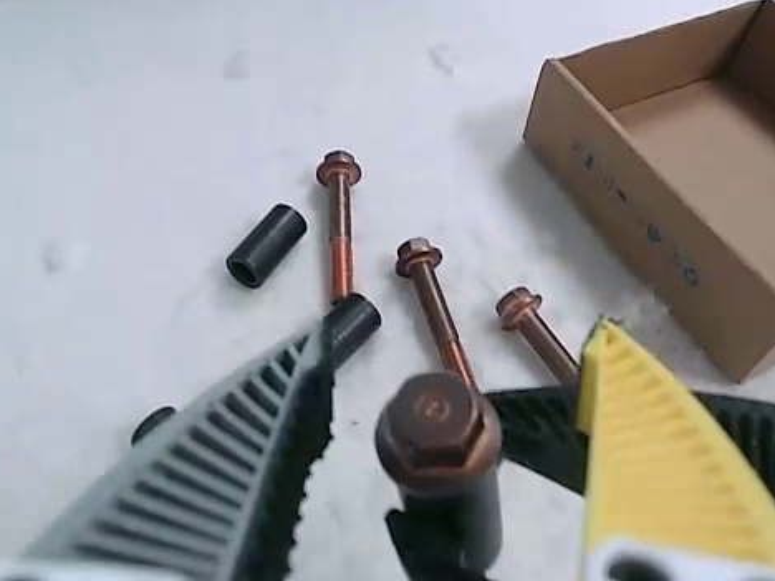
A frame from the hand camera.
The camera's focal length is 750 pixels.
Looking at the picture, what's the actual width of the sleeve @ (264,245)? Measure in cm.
Maybe 1.7 cm.
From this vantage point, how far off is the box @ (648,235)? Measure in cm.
It's about 31.2 cm away.
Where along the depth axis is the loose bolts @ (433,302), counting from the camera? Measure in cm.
I'd estimate 29.8 cm.
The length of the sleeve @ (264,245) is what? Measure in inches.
Probably 1.5 in.
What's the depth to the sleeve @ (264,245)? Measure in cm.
Maybe 30.5 cm.
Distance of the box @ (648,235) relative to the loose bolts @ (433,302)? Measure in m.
It comes to 0.095 m.
